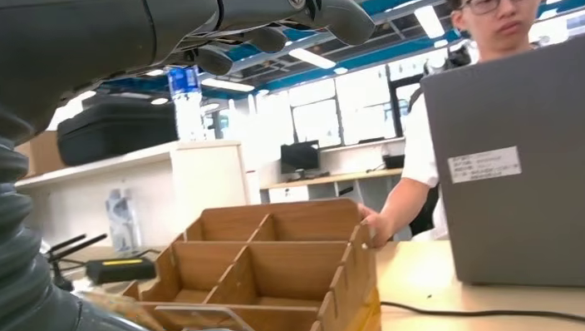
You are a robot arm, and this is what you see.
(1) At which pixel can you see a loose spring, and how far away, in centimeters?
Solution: I can't spot any loose spring.
(2) distance camera pixel (280, 217)
In centimeters, please.
Solution: Roughly 37.5 centimetres.
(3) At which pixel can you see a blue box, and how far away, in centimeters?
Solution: I can't tell, because I don't see any blue box.
(4) What's the z-distance of pixel (331, 206) from the camera, in centimeters?
Solution: 35.0 centimetres from the camera.
